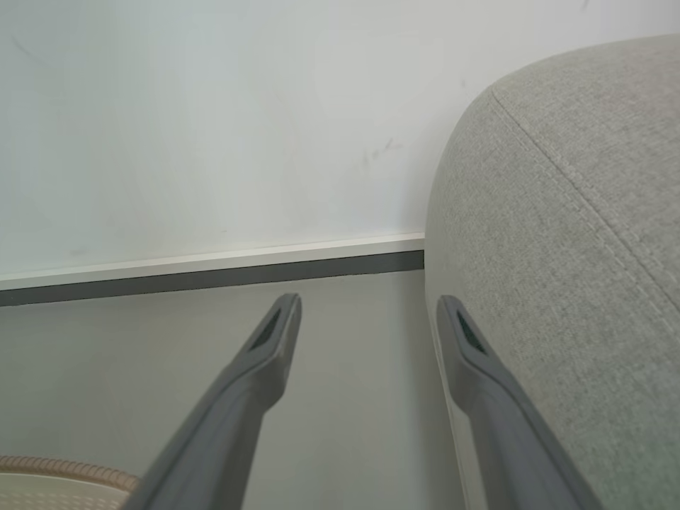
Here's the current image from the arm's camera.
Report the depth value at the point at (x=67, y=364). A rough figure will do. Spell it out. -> Twenty inches
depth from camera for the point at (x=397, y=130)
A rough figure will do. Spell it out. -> Seventeen inches
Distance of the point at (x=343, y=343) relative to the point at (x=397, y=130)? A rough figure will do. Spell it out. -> Eleven inches
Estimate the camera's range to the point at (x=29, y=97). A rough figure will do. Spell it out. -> Seventeen inches
